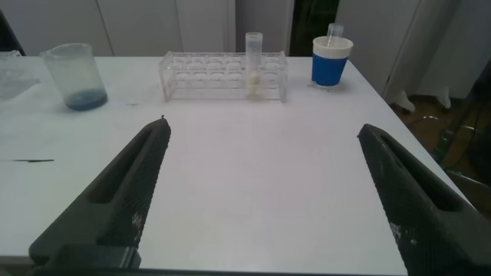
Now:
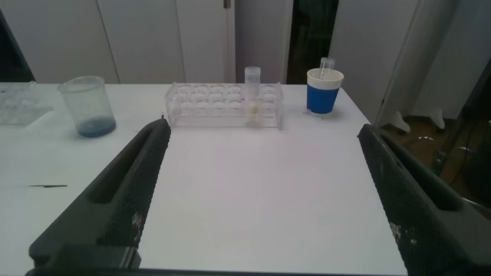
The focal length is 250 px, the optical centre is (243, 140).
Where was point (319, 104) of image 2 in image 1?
[325, 75]
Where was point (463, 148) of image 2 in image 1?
[471, 128]
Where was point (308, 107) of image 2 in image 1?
[313, 79]
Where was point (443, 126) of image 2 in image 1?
[449, 106]
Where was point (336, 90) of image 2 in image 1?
[344, 60]
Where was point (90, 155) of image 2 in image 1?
[80, 129]
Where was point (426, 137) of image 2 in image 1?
[431, 117]
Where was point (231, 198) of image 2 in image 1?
[230, 174]
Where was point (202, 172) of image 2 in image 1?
[200, 146]
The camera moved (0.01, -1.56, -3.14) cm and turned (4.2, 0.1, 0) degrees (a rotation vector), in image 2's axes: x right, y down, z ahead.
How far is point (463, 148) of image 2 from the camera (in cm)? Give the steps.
Same point in image 1: (471, 128)
Lens distortion: small
With the camera's turn undone = (471, 128) rotated by (-4.2, -0.1, 0) degrees = (470, 146)
Disparity in x = 470 − 463 = 7 px, too small to triangulate
Estimated depth ≈ 148.0 cm
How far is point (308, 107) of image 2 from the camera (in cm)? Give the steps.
Same point in image 1: (313, 79)
Lens distortion: small
With the camera's turn undone = (313, 79) rotated by (-4.2, -0.1, 0) degrees = (311, 98)
Disparity in y = 98 − 107 = -9 px, too small to triangulate
Estimated depth ≈ 57.9 cm
